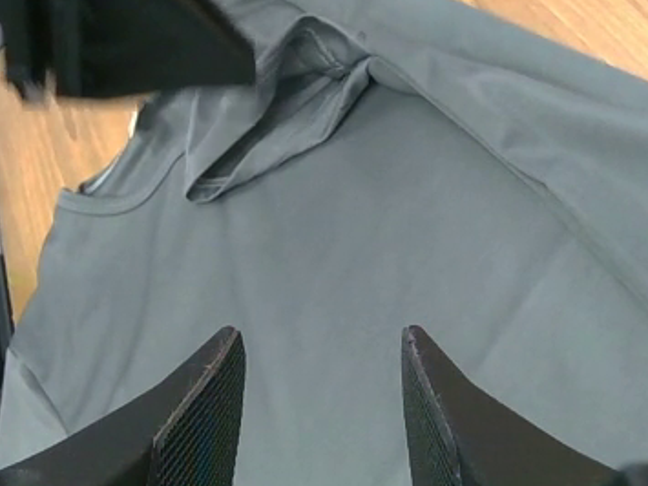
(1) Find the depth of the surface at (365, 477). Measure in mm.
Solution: 317 mm
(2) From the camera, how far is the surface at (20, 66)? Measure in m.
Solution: 0.269 m
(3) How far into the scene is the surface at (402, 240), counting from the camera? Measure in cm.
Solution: 34.4 cm
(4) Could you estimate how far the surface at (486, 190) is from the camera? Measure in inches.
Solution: 12.8 in
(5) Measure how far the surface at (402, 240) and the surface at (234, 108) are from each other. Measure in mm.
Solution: 144 mm
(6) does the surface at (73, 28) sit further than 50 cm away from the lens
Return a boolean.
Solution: False
